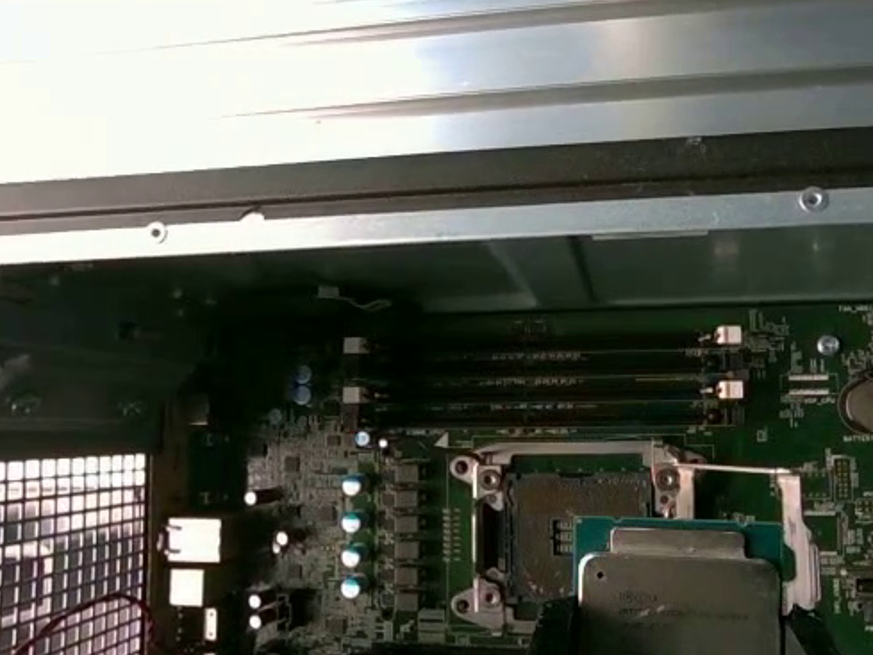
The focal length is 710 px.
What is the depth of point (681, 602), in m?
0.15
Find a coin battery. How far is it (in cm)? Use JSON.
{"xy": [872, 402], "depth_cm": 26.4}
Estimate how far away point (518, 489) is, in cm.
28.3
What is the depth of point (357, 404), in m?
0.28
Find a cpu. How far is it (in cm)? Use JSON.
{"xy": [682, 645], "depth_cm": 14.6}
